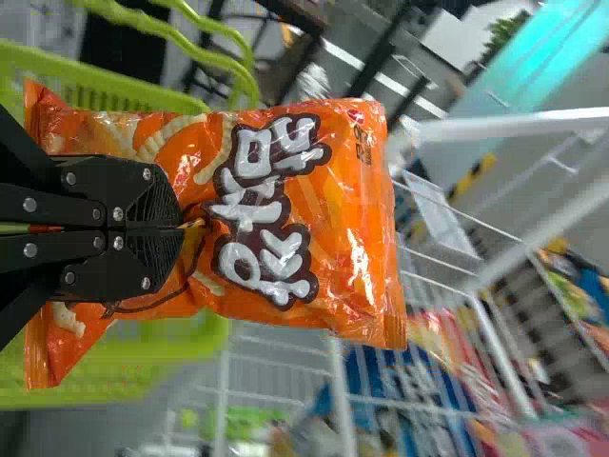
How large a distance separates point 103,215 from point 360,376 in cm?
40.2

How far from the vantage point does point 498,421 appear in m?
0.39

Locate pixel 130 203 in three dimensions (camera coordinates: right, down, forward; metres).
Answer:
(-0.064, -0.008, 0.134)

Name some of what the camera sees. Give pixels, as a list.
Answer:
- orange bag (343,219)

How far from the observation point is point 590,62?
1.59m

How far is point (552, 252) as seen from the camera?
1351 mm

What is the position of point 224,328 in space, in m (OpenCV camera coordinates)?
(-0.064, 0.078, 0.284)

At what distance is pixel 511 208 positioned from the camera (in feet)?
5.61

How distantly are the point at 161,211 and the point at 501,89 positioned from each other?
2.23 m

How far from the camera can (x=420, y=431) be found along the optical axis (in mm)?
387

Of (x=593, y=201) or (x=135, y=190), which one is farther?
(x=593, y=201)

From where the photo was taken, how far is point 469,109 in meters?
2.14

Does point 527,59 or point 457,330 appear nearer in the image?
point 457,330

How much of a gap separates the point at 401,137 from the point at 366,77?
1.81m

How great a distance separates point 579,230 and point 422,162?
1.05m

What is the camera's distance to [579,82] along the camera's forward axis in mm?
1618

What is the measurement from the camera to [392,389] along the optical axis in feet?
1.38

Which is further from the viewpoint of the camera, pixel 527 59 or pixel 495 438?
pixel 527 59
